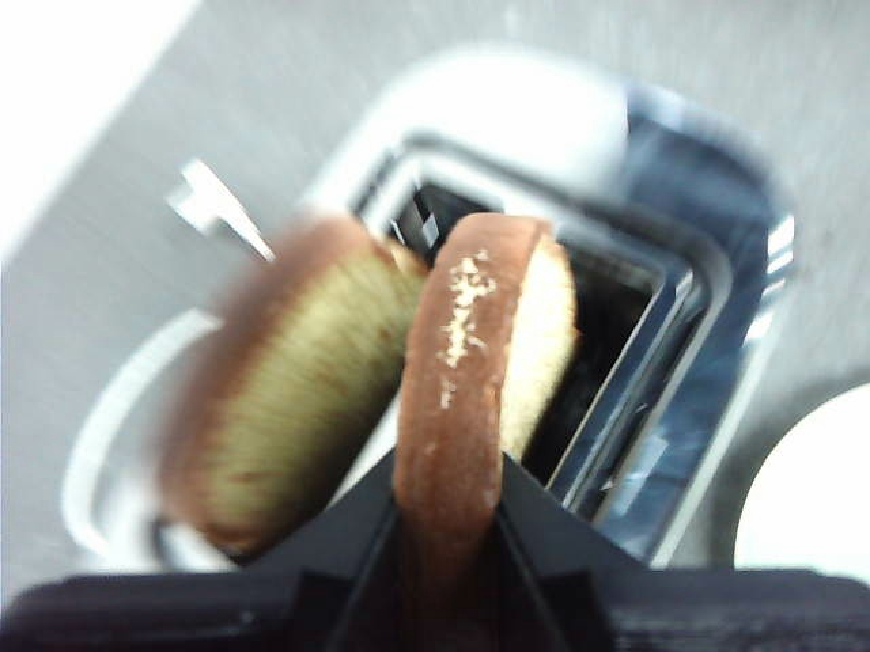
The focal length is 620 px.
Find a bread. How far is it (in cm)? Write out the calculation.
Position in the image: (291, 387)
Endpoints: (206, 535), (374, 239)
Apparent span = sqrt((374 - 206)**2 + (535 - 239)**2) = 340 px
Physical span ~ 10.0 cm
Depth = focal length * physical span / apparent span = 620 * 10.0 / 340 = 18.2 cm
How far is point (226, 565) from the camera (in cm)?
20.2
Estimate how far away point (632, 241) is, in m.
0.195
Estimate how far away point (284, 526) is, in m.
0.202
